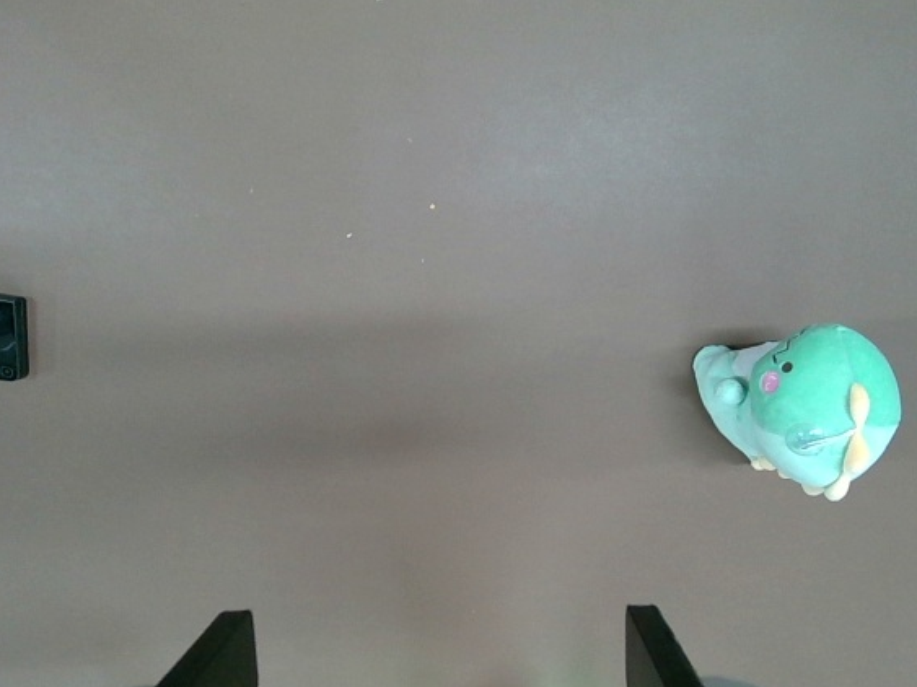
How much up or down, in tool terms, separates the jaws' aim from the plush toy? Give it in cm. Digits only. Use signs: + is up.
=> +1.6
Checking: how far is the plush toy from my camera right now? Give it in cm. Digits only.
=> 44.9
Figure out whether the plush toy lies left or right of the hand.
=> right
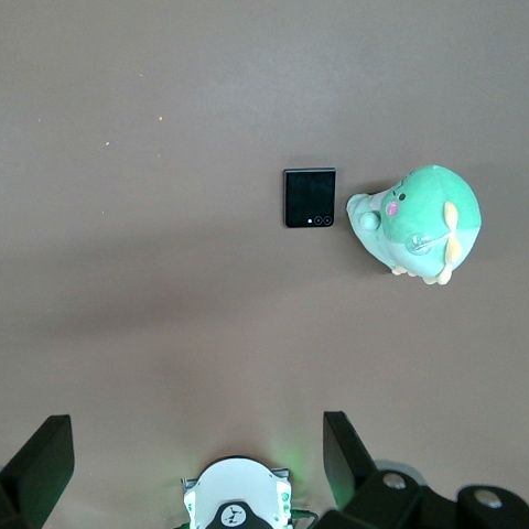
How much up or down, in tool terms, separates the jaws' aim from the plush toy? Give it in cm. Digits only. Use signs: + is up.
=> +6.8
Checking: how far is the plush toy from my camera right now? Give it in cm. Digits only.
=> 45.2
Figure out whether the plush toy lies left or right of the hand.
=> right
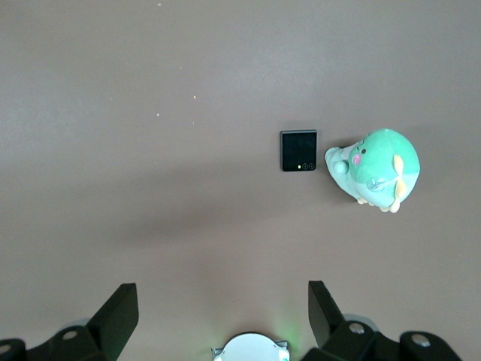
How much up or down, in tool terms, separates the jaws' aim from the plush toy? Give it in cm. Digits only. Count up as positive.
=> +4.6
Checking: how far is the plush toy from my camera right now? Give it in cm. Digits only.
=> 43.5
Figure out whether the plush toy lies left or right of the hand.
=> right
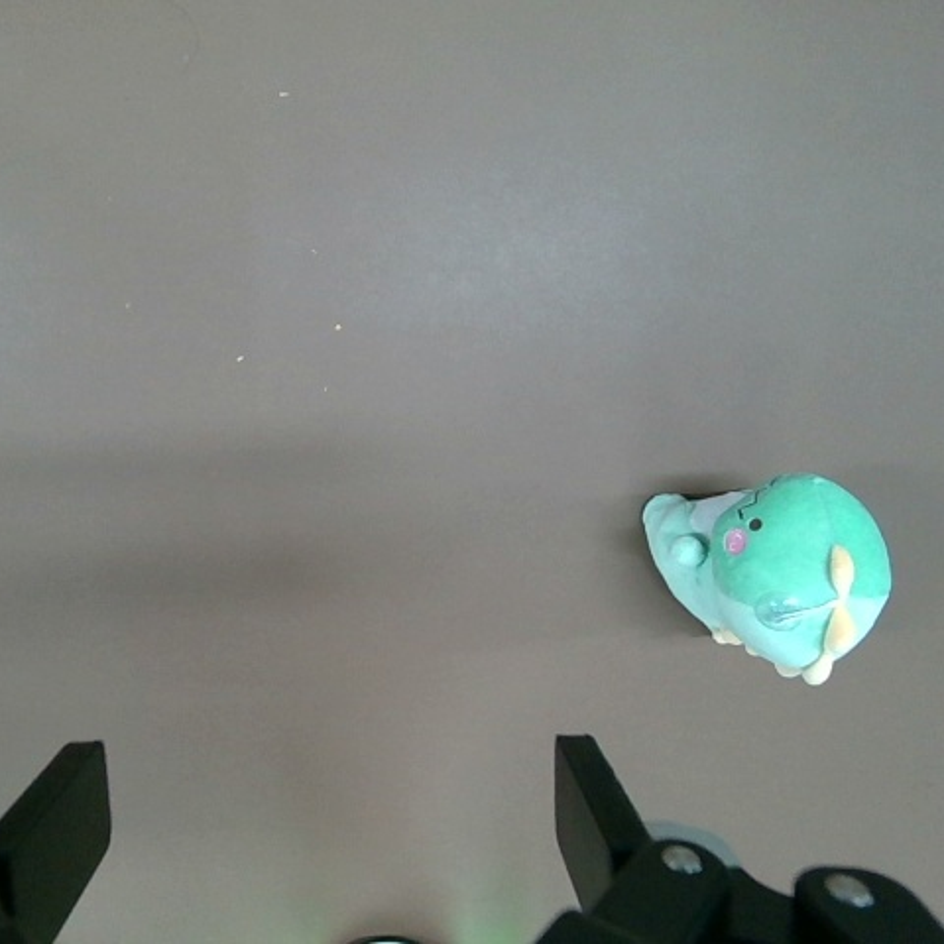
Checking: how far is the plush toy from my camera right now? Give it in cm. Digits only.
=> 46.1
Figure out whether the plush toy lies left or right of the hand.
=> right
